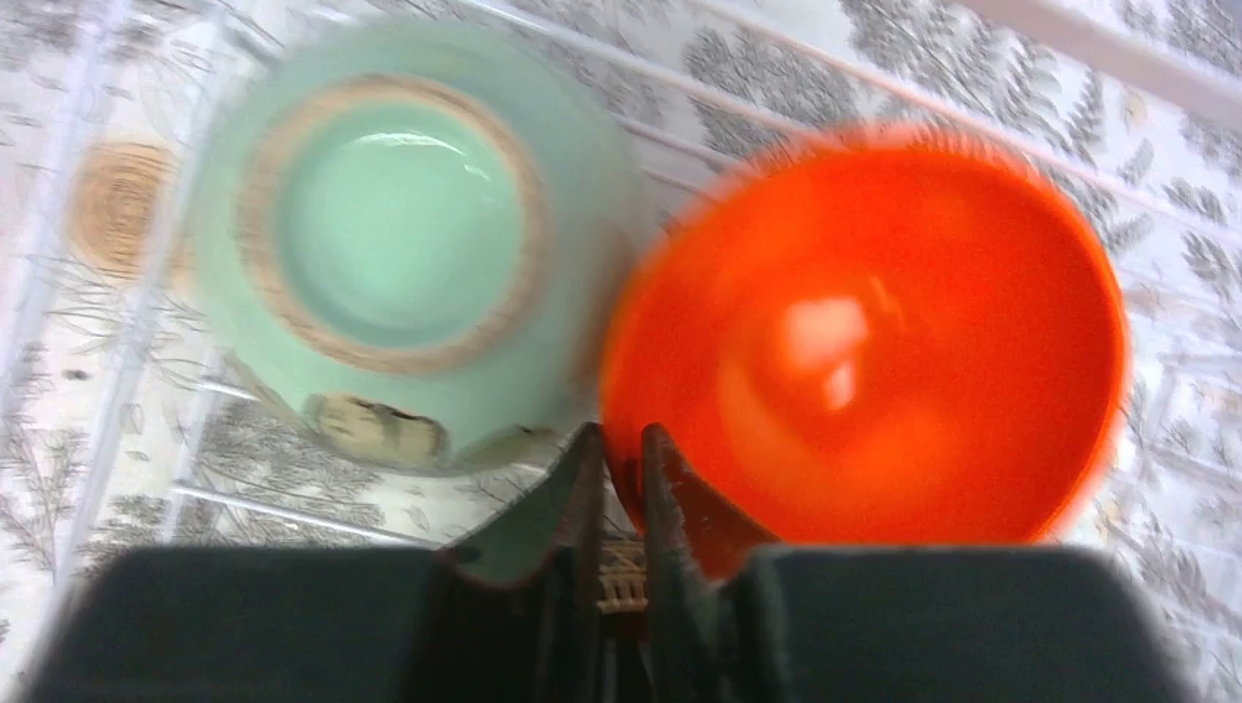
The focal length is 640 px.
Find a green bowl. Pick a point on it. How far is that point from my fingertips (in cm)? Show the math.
Where the fingertips would meet: pixel (623, 436), depth ≈ 14.9 cm
Green bowl: pixel (421, 220), depth ≈ 11.4 cm
Forward = object depth − fingertip depth = 11.4 − 14.9 = -3.5 cm
Right of the fingertips ≈ -3.6 cm
Down from the fingertips ≈ -4.3 cm
Total distance = √(forward² + right² + down²) = √((-3.5)² + (-3.6)² + (-4.3)²) = 6.6 cm
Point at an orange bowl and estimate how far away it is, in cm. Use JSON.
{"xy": [869, 350], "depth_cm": 15.6}
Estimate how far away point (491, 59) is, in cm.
12.4
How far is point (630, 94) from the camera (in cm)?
20.5
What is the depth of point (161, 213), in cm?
18.2
